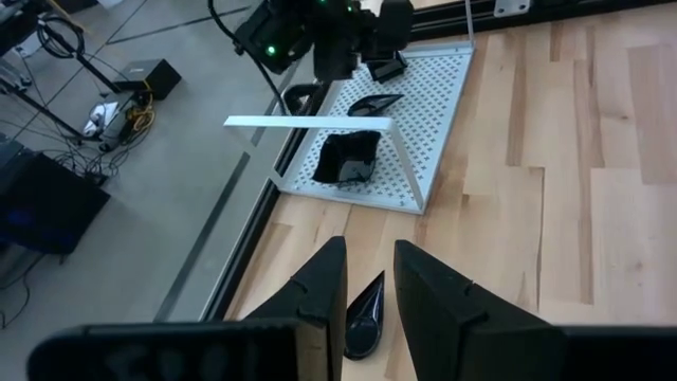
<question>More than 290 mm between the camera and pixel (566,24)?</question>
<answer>yes</answer>
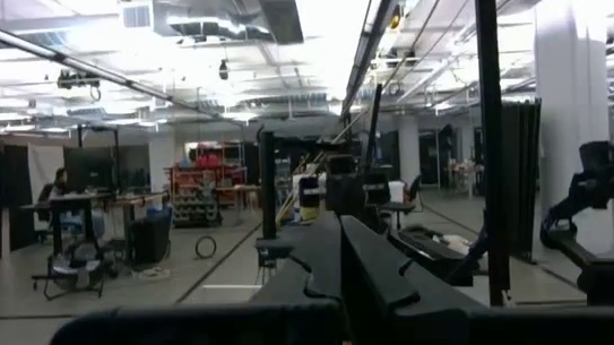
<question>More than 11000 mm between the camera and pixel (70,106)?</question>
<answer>no</answer>
